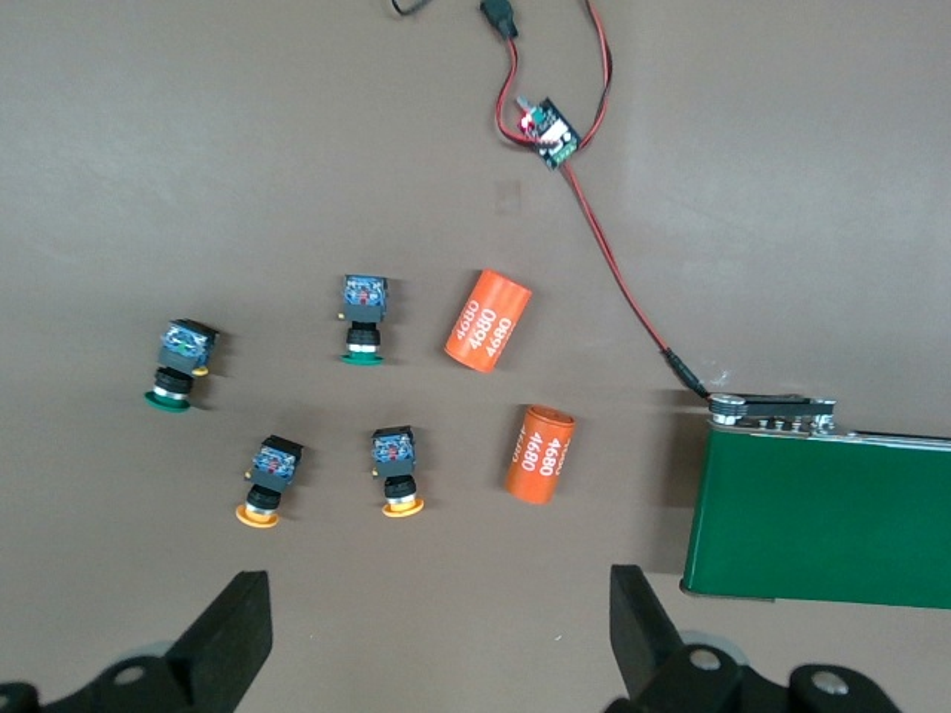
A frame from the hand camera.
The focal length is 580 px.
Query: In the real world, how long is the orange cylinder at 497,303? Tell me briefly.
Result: About 8.0 cm, I think.
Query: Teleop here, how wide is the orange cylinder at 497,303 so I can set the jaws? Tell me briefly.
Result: About 4.4 cm across.
